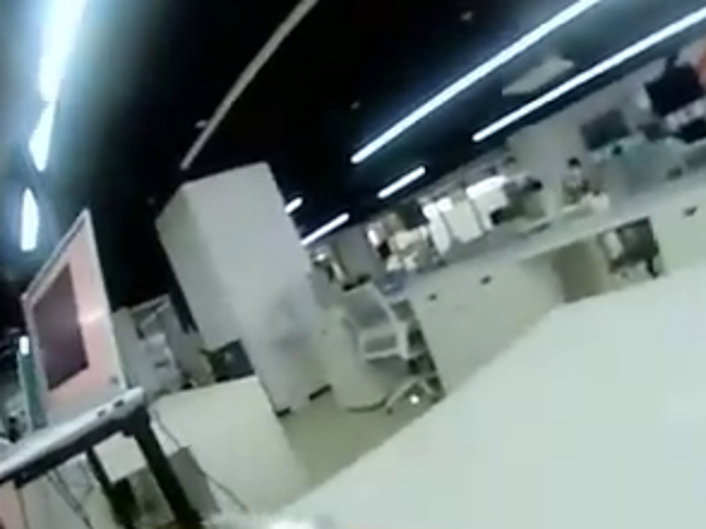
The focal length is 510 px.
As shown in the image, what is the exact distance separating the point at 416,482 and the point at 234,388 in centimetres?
158.5

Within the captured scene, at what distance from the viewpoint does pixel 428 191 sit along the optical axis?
5130mm

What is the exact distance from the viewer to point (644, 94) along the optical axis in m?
3.992

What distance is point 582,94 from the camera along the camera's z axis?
4.353 metres

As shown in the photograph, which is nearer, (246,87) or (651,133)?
(246,87)

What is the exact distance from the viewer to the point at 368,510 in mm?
430

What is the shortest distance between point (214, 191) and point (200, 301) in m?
1.048

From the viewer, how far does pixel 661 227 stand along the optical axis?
183.4 cm

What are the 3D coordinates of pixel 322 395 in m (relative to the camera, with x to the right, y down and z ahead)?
(-0.256, 1.166, 4.404)

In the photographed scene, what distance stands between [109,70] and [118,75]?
0.102m

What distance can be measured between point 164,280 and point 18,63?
477.1 cm

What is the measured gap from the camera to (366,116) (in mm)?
4979

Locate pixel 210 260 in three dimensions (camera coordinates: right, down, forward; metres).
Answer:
(-1.258, -0.043, 4.348)

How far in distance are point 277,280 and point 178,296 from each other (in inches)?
46.95

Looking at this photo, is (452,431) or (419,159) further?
(419,159)

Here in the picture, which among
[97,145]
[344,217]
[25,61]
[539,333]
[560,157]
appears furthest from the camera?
[344,217]

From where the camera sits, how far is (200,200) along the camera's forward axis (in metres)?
4.441

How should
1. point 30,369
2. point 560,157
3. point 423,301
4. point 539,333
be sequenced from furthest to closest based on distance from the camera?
point 560,157, point 423,301, point 30,369, point 539,333

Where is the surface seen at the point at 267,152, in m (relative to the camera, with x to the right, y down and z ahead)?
(-0.829, -1.135, 4.954)

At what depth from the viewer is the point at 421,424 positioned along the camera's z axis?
0.625 metres

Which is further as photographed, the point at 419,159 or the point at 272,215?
the point at 419,159

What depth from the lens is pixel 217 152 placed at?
14.857ft

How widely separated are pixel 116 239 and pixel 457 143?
146.18 inches
